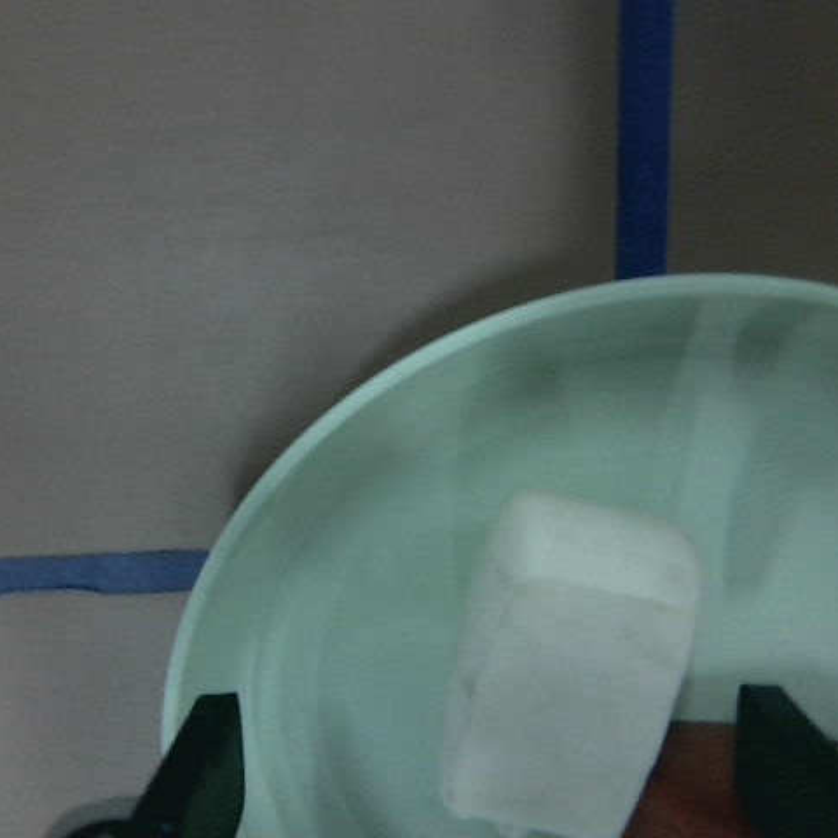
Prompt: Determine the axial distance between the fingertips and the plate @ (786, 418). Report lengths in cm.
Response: 1.3

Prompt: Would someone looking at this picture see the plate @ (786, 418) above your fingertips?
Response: yes

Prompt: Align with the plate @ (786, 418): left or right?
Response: right

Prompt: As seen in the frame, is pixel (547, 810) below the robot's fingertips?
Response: yes

